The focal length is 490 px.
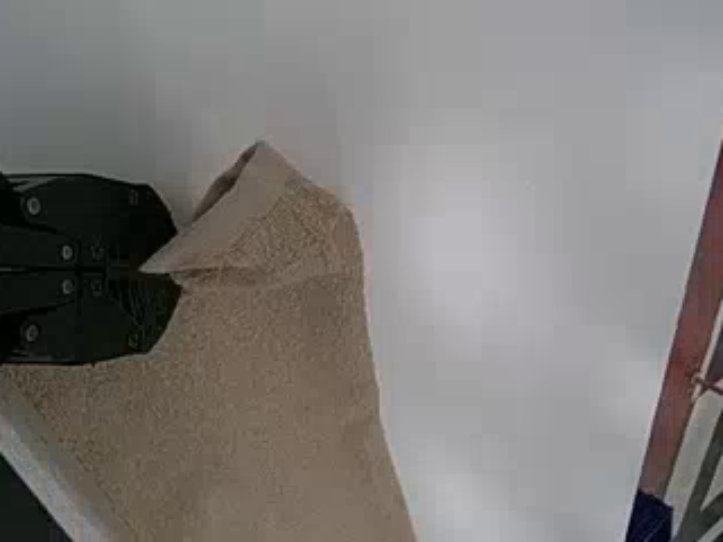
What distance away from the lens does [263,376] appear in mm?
275

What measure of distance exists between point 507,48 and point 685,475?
487.7cm

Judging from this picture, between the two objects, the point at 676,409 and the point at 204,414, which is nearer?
the point at 204,414

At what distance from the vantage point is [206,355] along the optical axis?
25.4 cm

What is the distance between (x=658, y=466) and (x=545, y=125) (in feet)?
13.620

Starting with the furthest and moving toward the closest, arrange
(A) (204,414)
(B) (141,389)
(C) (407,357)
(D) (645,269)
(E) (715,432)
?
(E) (715,432) > (D) (645,269) > (C) (407,357) > (A) (204,414) > (B) (141,389)

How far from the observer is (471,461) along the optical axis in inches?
17.46

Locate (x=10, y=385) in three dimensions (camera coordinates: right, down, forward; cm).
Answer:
(-15.5, 5.0, 20.9)

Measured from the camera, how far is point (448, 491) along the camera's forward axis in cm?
44.3

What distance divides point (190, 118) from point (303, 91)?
0.054m

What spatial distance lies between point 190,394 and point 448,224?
182 mm

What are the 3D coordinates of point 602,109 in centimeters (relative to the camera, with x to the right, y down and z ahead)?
(16.9, -11.4, 34.7)

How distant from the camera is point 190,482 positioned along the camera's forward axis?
0.920 feet

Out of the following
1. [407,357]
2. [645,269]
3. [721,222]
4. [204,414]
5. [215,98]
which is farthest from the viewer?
[721,222]

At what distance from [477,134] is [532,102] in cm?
4.6

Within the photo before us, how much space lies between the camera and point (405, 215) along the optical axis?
289 millimetres

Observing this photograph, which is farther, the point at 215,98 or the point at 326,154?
the point at 326,154

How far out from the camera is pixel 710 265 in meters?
2.762

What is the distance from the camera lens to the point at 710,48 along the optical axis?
1.278ft

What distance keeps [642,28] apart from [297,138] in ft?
0.875

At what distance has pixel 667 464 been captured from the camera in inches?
145.33

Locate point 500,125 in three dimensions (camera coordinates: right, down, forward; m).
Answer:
(0.084, -0.089, 0.301)

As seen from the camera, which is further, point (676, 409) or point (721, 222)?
point (676, 409)
